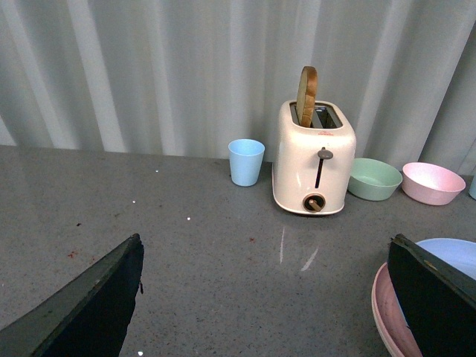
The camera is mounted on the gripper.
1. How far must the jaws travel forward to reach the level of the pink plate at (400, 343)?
12.7 cm
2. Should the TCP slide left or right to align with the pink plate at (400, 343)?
Right
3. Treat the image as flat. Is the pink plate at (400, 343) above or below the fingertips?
Below
